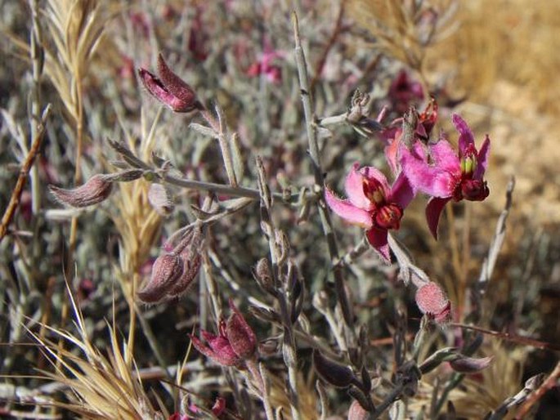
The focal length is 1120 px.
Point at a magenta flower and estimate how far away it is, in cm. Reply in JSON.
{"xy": [448, 171], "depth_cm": 18.6}
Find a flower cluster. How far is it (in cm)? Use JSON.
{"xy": [409, 181], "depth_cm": 18.7}
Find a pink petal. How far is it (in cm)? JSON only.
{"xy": [427, 176], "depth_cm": 18.5}
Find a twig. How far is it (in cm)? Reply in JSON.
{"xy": [319, 176], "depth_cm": 20.7}
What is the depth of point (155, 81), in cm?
20.5
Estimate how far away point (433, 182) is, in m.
0.186
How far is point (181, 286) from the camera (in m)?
0.189
